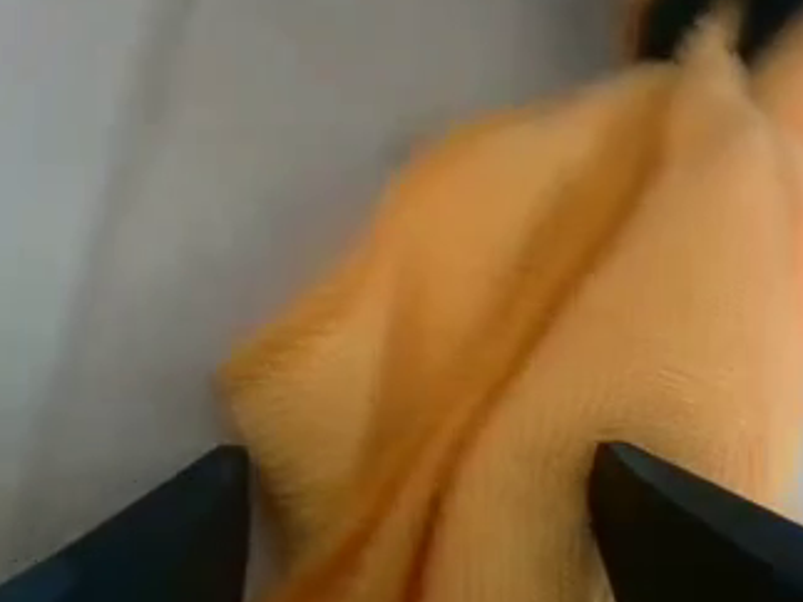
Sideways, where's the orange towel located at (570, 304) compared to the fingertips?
Right: 2.2 cm.
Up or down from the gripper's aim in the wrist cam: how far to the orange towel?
Up: 2.1 cm.
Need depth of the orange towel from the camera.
11.5 cm.
